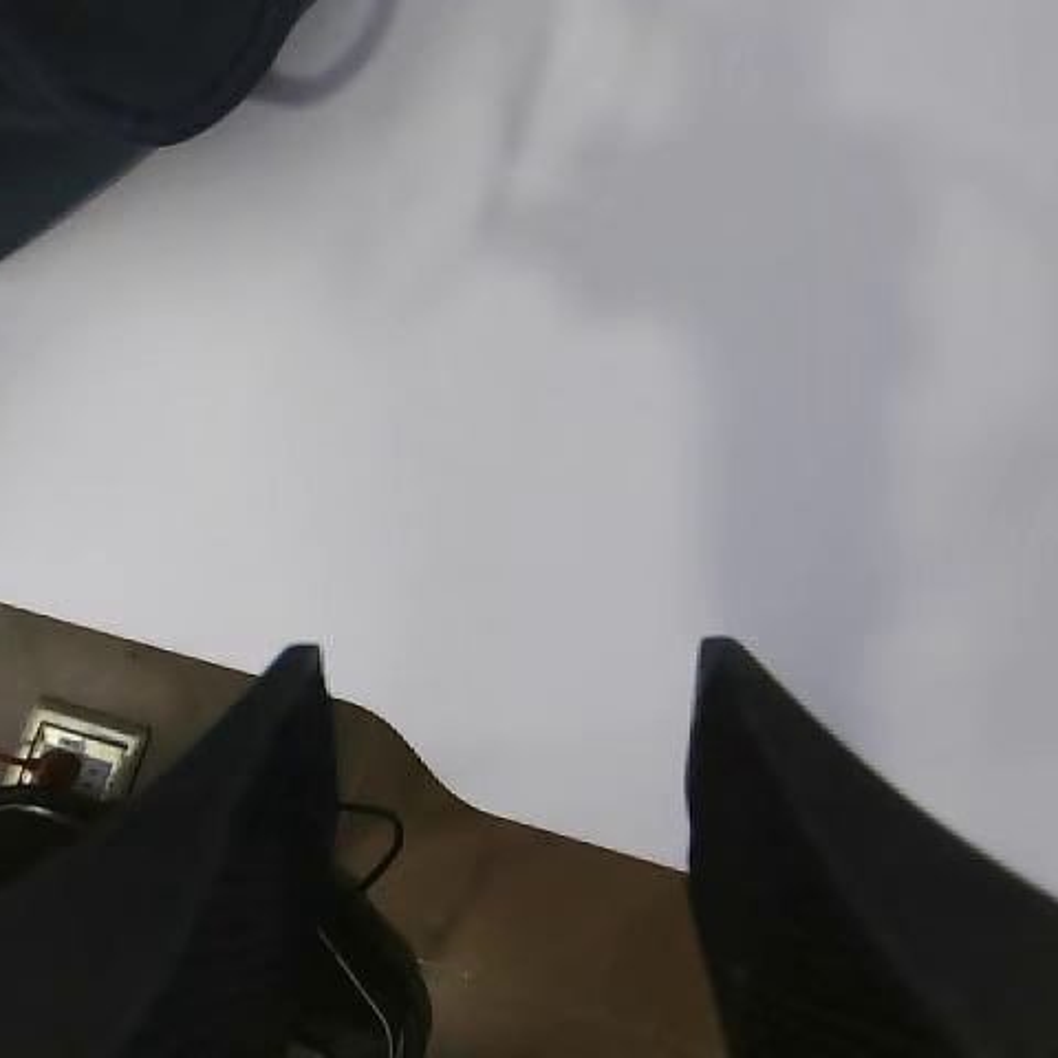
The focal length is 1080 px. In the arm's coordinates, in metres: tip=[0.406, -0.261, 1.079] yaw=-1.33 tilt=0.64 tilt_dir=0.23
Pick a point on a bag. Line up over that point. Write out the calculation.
Bag: pixel (7, 100)
Where the gripper would land: (488, 723)
Gap right in the image: about -0.175 m
Gap up in the image: about 0.225 m
Image right, in the arm's axes = (cos(yaw), sin(yaw)) = (cos(-1.33), sin(-1.33)) = (0.238, -0.971)
Image up, in the arm's axes = (-sin(yaw), cos(yaw)) = (0.971, 0.238)
Move = gap right * image right + gap up * image up = -0.175 * (0.238, -0.971) + 0.225 * (0.971, 0.238) = (0.177, 0.223) m
Goal = tip + move = (0.406, -0.261) + (0.177, 0.223) = (0.583, -0.038) m
Length of the move = sqrt(0.177^2 + 0.223^2) = 0.285 m
Lined up to begin with (within 0.02 m)? 0.285 >= 0.02, so no
